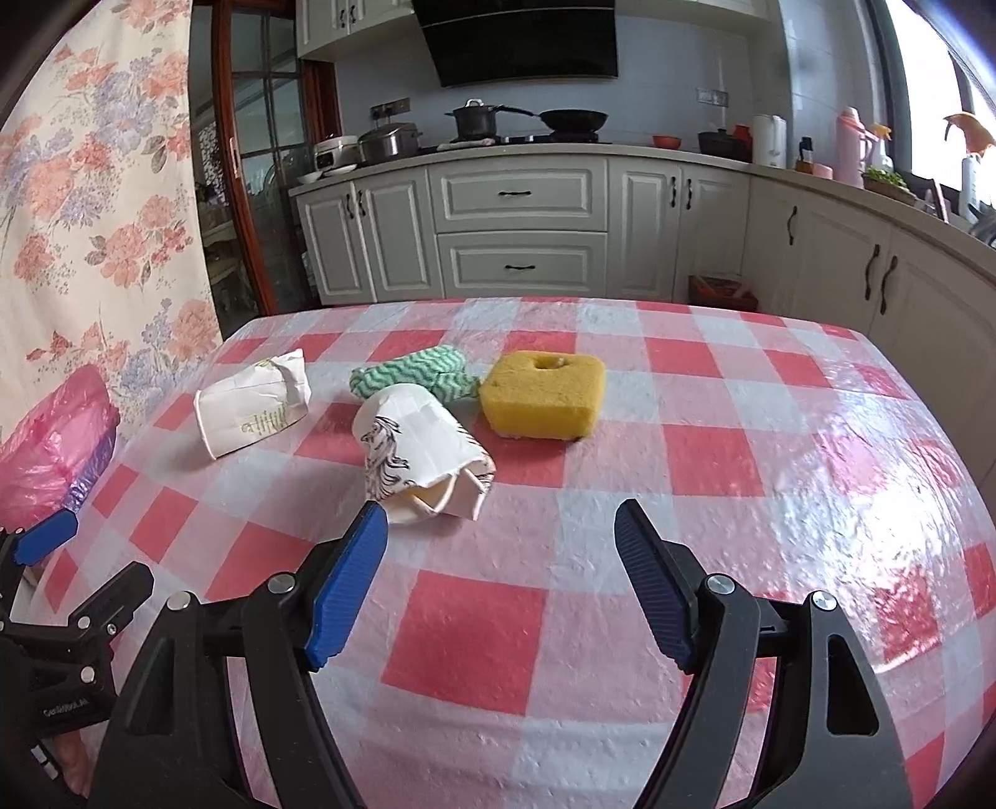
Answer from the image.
Verify: width of the yellow sponge > 6 inches?
(A) No
(B) Yes

A

What's the depth of the red-and-white checked tablecloth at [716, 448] in this frame?
(A) 1 inch
(B) 3 inches
(C) 8 inches
(D) 4 inches

C

